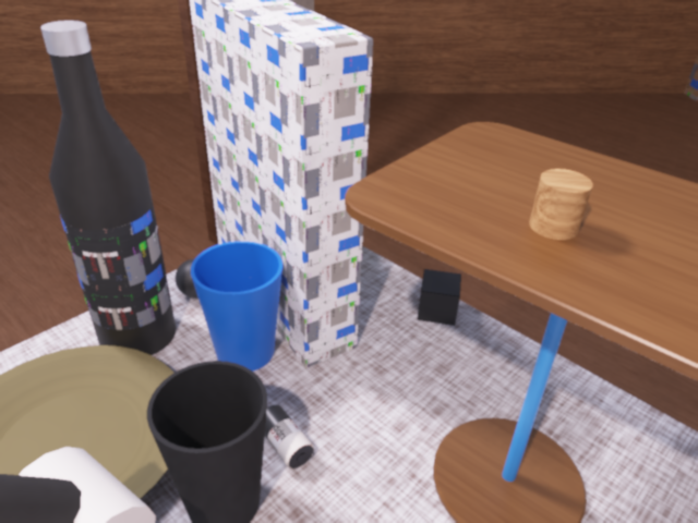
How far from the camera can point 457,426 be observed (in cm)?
50.8

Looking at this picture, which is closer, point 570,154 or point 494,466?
point 570,154

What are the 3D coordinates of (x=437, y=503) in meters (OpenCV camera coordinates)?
(0.069, 0.188, 0.455)

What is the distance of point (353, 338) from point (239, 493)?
216 mm

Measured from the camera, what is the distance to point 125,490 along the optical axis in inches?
12.61

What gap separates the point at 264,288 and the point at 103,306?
0.155m

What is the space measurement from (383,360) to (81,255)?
293 mm

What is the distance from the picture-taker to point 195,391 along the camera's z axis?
41.9cm

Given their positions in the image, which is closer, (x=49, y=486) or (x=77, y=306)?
(x=49, y=486)

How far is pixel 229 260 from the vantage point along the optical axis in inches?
21.97

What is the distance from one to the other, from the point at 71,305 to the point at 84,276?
1697 mm

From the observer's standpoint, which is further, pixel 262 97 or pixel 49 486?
pixel 262 97

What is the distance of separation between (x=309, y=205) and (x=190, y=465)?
21.0 cm

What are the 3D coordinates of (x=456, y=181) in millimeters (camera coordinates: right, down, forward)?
(65, -49, 356)

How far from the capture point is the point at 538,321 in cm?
204.6

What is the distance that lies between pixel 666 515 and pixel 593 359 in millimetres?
1558

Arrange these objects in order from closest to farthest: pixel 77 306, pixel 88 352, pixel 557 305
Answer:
pixel 557 305, pixel 88 352, pixel 77 306

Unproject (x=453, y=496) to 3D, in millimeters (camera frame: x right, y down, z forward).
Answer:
(80, 181, 452)

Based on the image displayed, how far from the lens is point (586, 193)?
0.292 meters

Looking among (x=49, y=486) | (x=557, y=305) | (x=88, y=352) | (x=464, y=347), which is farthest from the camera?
(x=464, y=347)

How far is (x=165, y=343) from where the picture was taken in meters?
0.582

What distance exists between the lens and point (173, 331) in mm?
595

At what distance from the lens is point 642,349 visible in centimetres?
24.6
